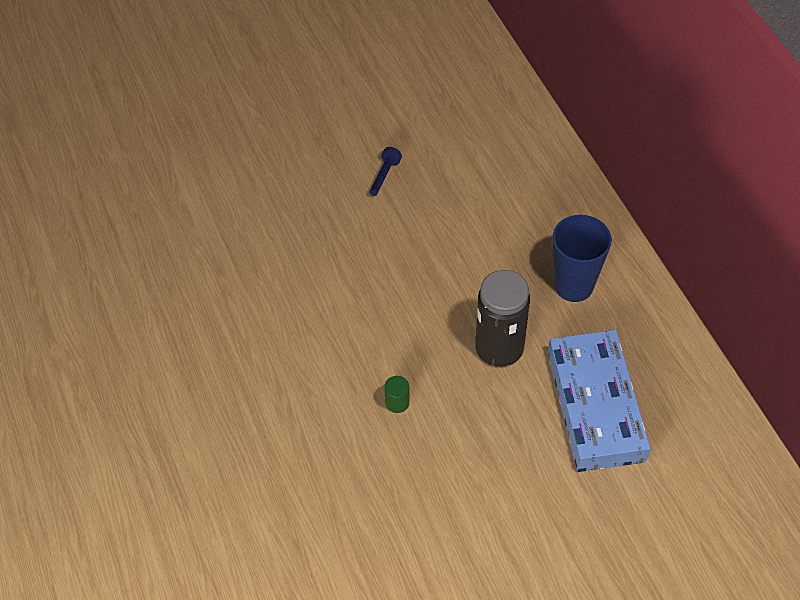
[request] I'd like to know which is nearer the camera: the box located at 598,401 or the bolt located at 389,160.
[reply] Closer: the box
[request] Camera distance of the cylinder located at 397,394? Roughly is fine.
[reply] Close to 155 cm.
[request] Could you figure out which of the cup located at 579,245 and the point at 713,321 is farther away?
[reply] That's the point at 713,321.
